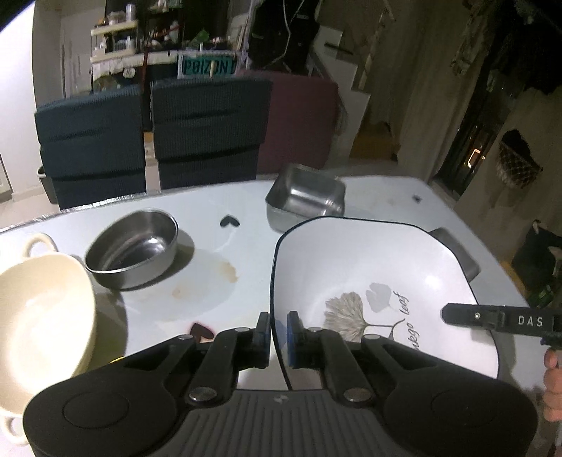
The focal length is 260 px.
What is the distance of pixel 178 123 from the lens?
659 mm

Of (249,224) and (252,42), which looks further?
(252,42)

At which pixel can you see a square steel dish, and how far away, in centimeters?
(306, 199), 43.1 centimeters

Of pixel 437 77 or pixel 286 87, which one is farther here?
pixel 437 77

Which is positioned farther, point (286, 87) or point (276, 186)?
point (286, 87)

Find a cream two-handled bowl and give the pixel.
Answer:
[39,313]

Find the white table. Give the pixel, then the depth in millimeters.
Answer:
(386,192), 514 millimeters

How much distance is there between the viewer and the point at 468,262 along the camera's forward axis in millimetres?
356

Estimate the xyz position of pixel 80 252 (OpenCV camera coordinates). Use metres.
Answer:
(-0.270, -0.005, 0.277)

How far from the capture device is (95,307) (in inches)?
7.40

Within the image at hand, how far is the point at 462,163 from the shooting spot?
6.543ft

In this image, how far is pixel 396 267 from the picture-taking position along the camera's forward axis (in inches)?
8.61

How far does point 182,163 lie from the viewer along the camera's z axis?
768 millimetres

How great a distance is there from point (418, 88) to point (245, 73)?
186.6 centimetres

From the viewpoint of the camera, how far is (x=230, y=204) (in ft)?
1.282

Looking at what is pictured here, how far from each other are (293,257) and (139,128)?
644mm

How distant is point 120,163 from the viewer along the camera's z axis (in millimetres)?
630

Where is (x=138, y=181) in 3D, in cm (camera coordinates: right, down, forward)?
(-43.6, -23.0, 69.8)

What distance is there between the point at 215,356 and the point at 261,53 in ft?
6.165

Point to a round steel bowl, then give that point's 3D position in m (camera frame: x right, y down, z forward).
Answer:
[132,248], at (-0.186, -0.010, 0.291)

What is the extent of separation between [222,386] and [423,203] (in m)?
0.589
